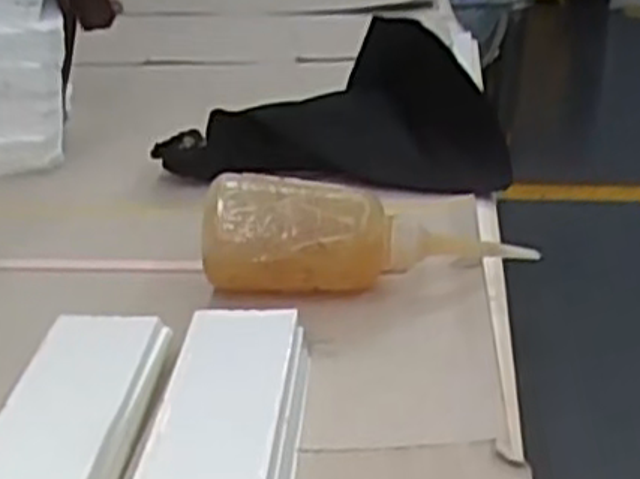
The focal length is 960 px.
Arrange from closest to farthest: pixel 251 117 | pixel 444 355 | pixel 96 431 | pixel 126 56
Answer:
pixel 96 431 → pixel 444 355 → pixel 251 117 → pixel 126 56

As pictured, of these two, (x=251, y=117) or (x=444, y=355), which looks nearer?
(x=444, y=355)

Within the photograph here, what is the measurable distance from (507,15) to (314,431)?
8.517 ft

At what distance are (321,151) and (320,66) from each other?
0.268m

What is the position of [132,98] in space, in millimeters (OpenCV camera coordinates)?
(-197, -149, 1024)

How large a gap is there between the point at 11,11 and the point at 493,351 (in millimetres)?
407

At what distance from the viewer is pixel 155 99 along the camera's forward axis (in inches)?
40.53

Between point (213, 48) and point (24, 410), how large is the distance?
627 mm

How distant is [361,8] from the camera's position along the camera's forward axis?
44.14 inches

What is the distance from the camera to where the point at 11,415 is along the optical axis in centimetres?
42.4

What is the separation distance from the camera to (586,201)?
2.588 meters

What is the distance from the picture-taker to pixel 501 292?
0.546m

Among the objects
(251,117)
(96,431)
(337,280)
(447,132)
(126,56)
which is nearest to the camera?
(96,431)

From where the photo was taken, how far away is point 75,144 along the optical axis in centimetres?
76.3

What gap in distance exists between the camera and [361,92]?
0.771 metres

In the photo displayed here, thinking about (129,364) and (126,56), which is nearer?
(129,364)

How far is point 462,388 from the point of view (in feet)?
1.506

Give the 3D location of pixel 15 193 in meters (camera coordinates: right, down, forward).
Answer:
(-0.225, -0.034, 0.721)

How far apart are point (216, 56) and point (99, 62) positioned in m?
0.116

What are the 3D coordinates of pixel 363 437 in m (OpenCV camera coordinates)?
(0.020, 0.089, 0.430)

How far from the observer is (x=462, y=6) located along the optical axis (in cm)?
256.4

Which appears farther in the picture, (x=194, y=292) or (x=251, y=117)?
(x=251, y=117)

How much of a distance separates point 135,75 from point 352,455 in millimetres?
653
